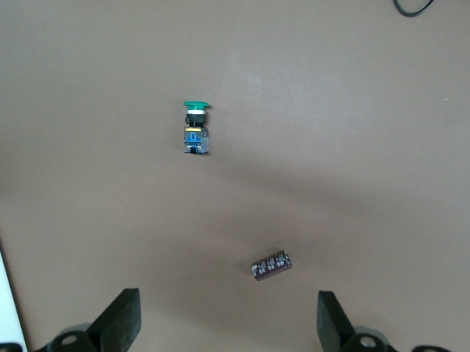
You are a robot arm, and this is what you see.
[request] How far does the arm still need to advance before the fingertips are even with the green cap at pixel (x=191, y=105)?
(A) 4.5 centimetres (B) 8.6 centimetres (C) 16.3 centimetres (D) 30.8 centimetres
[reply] (D)
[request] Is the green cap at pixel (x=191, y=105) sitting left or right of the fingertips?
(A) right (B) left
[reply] (B)
